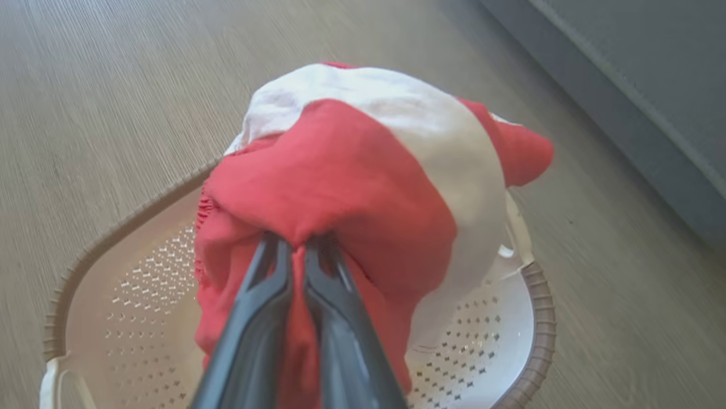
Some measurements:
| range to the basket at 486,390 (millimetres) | 277 |
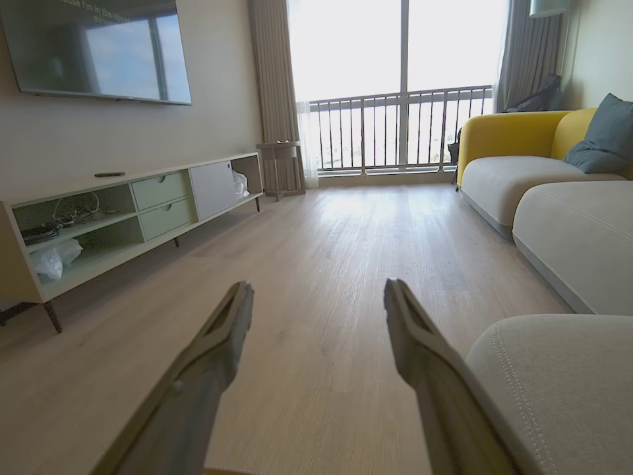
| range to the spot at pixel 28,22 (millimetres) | 1219 |
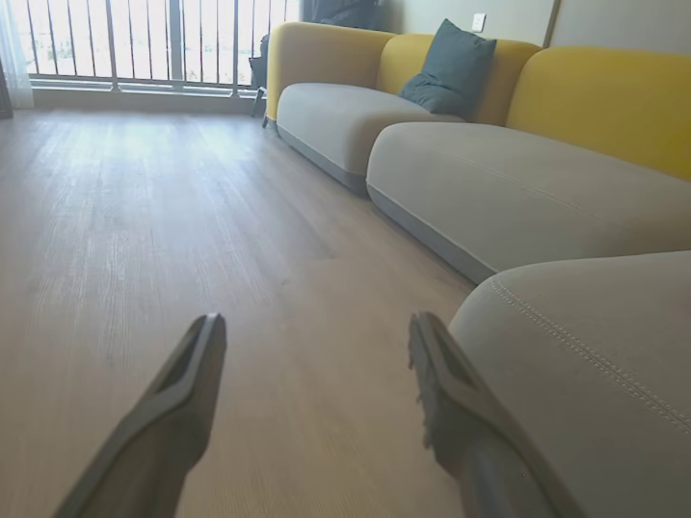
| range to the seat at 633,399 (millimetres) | 439 |
